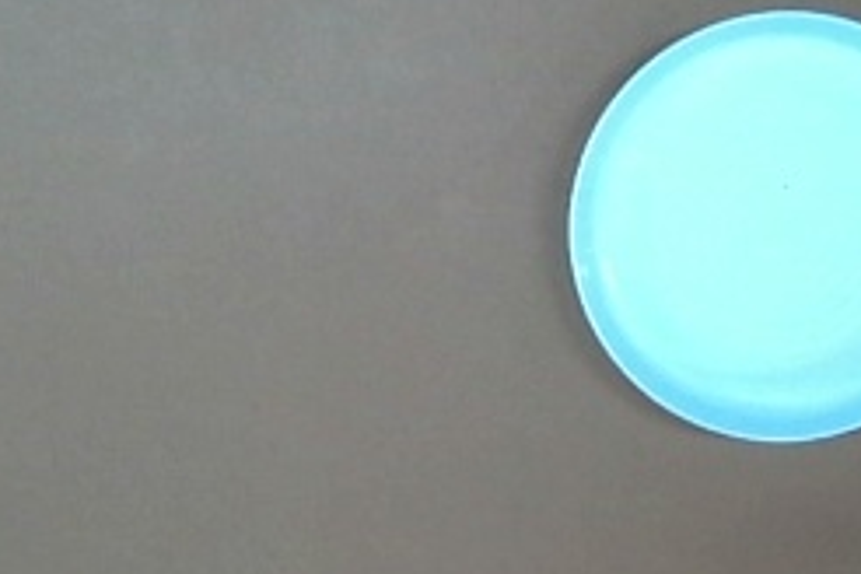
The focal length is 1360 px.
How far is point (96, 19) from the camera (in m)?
0.610
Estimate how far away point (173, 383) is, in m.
0.634
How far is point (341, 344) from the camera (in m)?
0.626
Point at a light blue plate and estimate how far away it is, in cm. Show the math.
Position in the image: (785, 187)
Edge pixels: (785, 12), (785, 439)
Apparent size = 439 - 12 = 427 px
Actual size ≈ 18.6 cm
Distance from the camera = focal length × actual size / apparent size = 1360 × 18.6 / 427 = 59.2 cm
